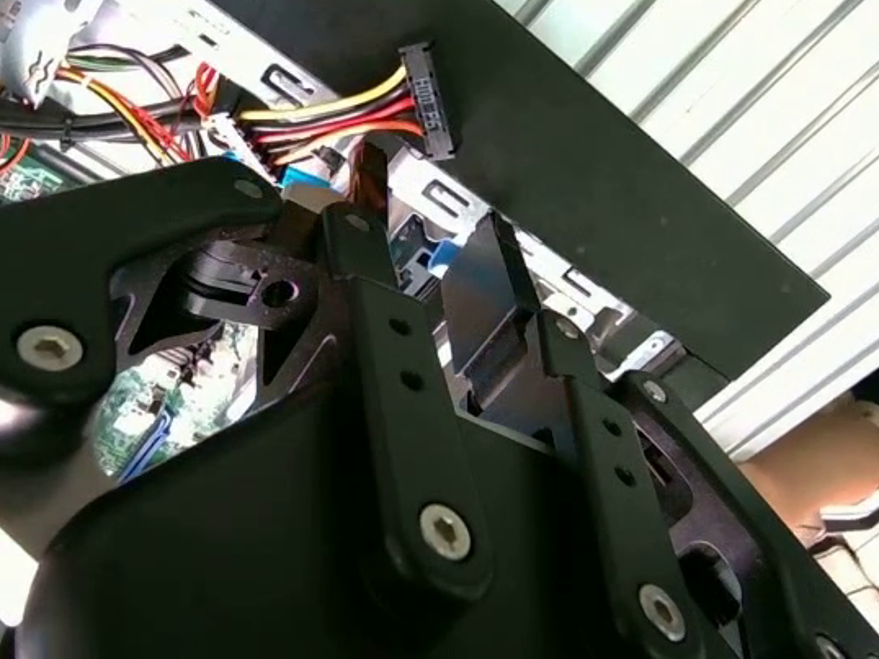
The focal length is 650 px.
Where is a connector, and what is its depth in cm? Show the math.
Position in the image: (430, 110)
Edges: (413, 45), (443, 159)
Span in pixels = √((443 − 413)² + (159 − 45)²) = 118 px
True span ≈ 2.3 cm
Depth = focal length × true span ÷ span in pixels = 650 × 2.3 ÷ 118 = 12.7 cm
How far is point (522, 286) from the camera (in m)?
0.133
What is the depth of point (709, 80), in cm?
32.3
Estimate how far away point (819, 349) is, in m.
0.410
